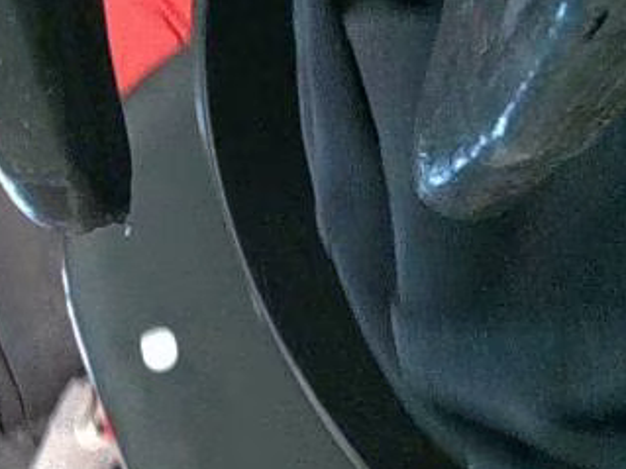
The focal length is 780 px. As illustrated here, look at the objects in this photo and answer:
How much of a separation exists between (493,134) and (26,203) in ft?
0.17

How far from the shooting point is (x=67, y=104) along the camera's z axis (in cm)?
6.9

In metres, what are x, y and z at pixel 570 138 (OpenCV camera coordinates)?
(0.026, -0.010, 0.083)

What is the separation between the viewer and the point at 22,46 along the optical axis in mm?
62

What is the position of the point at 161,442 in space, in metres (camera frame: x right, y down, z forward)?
(-0.076, 0.104, 0.381)

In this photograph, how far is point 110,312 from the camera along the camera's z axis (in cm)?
39.3

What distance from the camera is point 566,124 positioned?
3.12 inches

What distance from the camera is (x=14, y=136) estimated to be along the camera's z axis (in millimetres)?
72

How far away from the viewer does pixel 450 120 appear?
0.309ft

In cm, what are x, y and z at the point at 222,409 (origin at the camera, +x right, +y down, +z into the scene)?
(-4.4, 8.5, 37.6)

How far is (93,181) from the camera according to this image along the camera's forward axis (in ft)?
0.27

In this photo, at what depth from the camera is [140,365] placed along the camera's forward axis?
15.26 inches

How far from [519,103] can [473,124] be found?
0.033 ft

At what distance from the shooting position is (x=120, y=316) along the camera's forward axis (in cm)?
39.2
